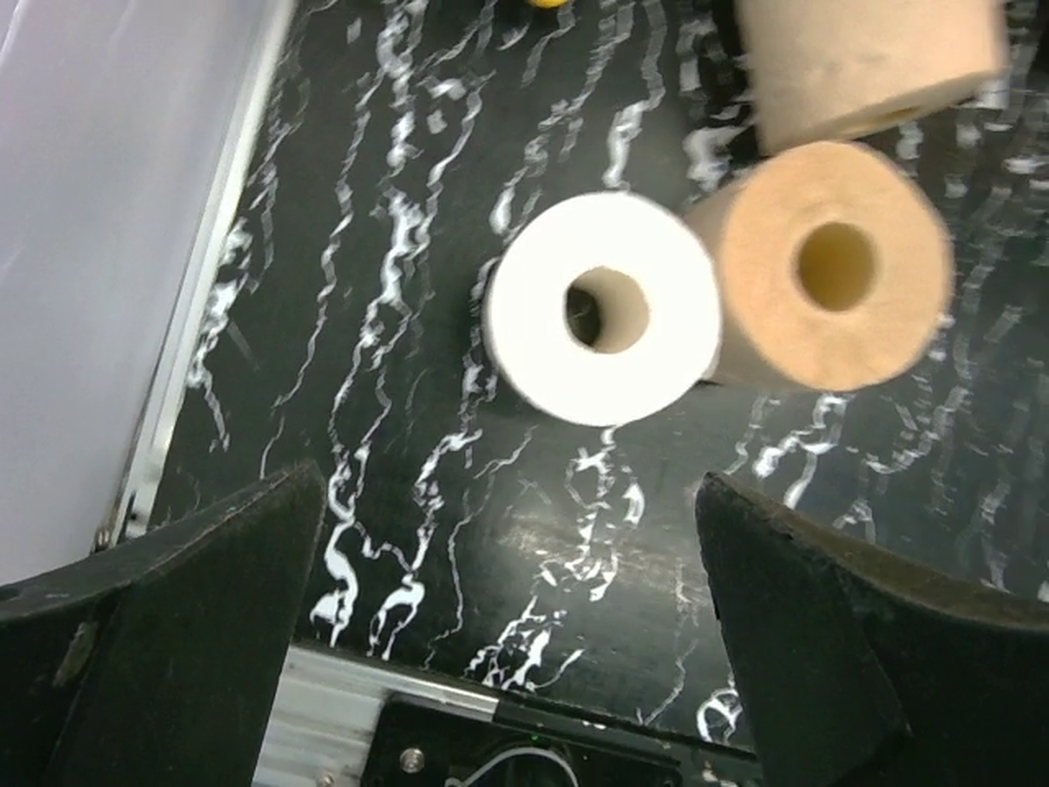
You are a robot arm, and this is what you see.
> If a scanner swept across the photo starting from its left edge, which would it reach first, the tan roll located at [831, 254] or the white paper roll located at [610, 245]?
the white paper roll
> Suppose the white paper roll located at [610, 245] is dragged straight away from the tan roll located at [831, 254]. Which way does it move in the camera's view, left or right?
left
